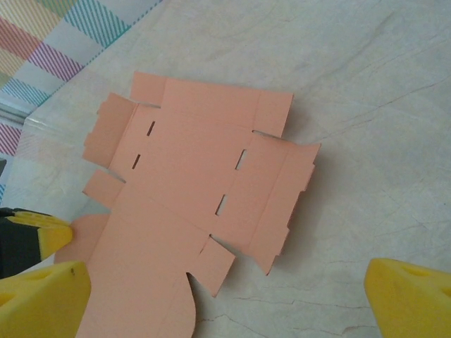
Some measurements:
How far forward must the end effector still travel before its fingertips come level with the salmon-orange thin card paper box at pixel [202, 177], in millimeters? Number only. 172
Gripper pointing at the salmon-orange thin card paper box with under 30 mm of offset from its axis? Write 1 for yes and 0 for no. 0
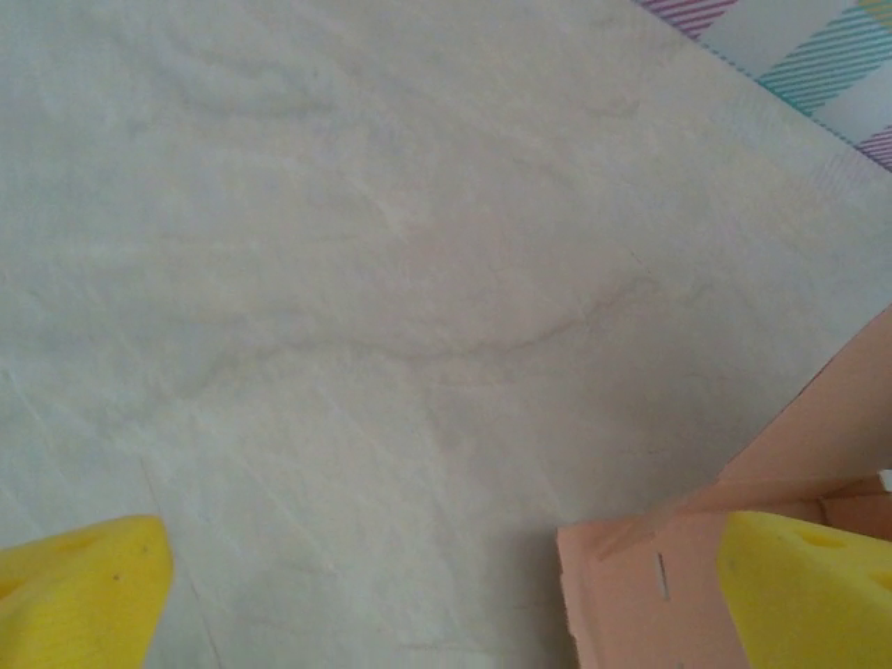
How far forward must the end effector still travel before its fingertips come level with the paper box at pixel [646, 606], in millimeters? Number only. 94
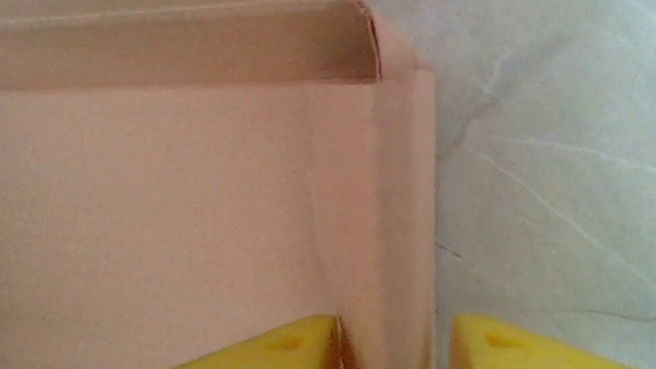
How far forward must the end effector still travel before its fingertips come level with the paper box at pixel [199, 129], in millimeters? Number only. 32
